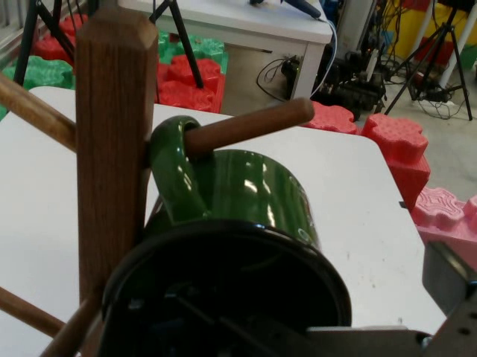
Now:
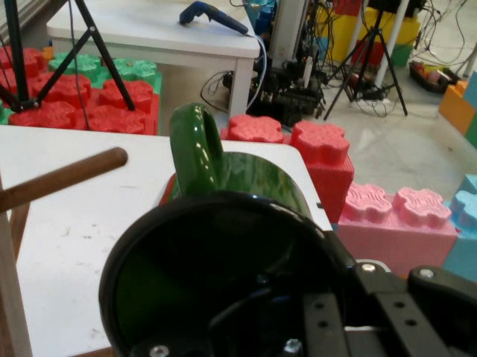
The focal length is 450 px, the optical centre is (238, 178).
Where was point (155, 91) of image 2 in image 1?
[221, 70]
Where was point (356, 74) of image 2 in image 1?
[420, 72]
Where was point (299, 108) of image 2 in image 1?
[359, 102]
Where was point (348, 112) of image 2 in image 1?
[409, 111]
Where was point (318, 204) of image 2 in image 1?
[401, 203]
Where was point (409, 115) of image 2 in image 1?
[473, 120]
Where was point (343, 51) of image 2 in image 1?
[407, 48]
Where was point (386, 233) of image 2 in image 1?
[455, 242]
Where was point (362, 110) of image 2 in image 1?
[424, 110]
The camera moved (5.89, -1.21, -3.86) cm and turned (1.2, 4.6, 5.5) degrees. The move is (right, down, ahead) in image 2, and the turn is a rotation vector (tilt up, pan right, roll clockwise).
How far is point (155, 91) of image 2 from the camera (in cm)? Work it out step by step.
Same point in image 1: (221, 70)
Lens distortion: small
Corrected for the turn = (221, 70) rotated by (-1.2, -4.6, -5.5) degrees = (175, 83)
Shift in x = 175 - 155 = 20 px
Pixels from centre = 175 - 238 = -63 px
Depth = (focal length * move right - pixels from centre * move ahead) / shift = (450 * 5.89 - (-63) * (-3.86)) / 20 = (2650.5 - 243.18) / 20 = 2407.32 / 20 = 120.4 cm
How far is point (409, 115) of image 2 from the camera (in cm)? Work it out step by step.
Same point in image 1: (473, 120)
Lens distortion: small
Corrected for the turn = (473, 120) rotated by (-1.2, -4.6, -5.5) degrees = (422, 112)
Shift in x = 422 - 409 = 13 px
Pixels from centre = 422 - 238 = 184 px
Depth = (focal length * move right - pixels from centre * move ahead) / shift = (450 * 5.89 - 184 * (-3.86)) / 13 = (2650.5 - (-710.24)) / 13 = 3360.74 / 13 = 258.5 cm
